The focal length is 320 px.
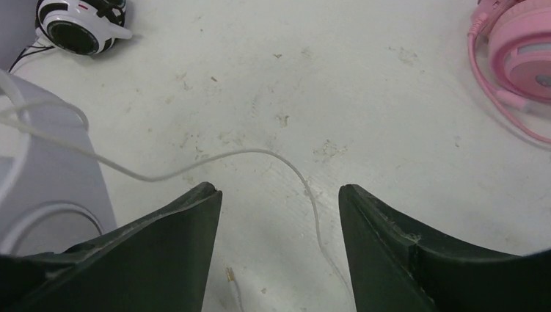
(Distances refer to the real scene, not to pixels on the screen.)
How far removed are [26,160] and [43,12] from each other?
1.456 ft

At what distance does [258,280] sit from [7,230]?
0.782 ft

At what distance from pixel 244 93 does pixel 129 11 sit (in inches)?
11.90

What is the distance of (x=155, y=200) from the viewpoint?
39.1 centimetres

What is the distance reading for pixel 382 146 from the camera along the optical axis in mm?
332

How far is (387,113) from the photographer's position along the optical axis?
343 mm

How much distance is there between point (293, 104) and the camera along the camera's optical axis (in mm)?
383

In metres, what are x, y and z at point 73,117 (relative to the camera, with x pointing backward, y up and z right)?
(-0.162, 0.019, -0.101)

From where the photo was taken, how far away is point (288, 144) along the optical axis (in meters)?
0.366

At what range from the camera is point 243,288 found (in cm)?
32.2

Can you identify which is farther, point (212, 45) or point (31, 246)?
point (212, 45)

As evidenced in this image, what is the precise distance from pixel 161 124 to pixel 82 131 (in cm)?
27.7

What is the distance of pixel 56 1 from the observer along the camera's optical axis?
438 mm

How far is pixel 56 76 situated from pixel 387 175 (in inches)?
21.65

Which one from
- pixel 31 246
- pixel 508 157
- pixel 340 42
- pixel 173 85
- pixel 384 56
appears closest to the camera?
pixel 31 246

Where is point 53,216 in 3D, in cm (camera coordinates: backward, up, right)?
(-13.2, -2.5, -9.1)

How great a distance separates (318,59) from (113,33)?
31.9 cm

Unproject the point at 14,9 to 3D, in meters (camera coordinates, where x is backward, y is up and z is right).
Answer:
(-0.576, 0.263, -0.469)

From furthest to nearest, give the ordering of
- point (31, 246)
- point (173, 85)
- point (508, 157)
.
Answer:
point (173, 85)
point (508, 157)
point (31, 246)

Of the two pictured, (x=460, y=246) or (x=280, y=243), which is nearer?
(x=460, y=246)

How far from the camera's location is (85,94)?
501 mm

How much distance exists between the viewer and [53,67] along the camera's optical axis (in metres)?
0.552

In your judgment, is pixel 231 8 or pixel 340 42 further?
pixel 231 8
